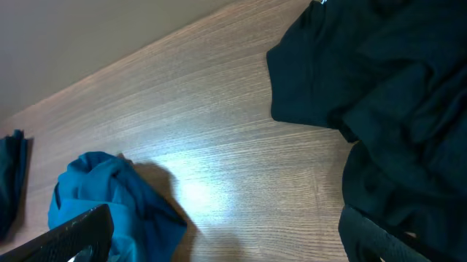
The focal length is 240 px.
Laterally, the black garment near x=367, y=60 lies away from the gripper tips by thirteen centimetres to the right.
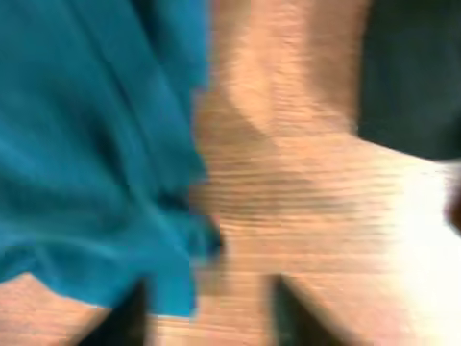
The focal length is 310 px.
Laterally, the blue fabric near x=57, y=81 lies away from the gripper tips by seven centimetres to the left.
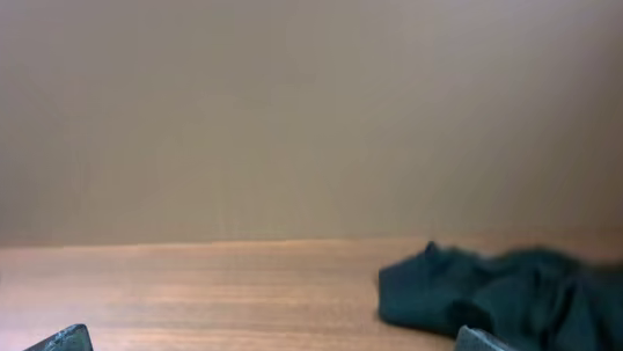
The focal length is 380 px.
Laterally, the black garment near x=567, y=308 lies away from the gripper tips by twenty-five centimetres to the right.
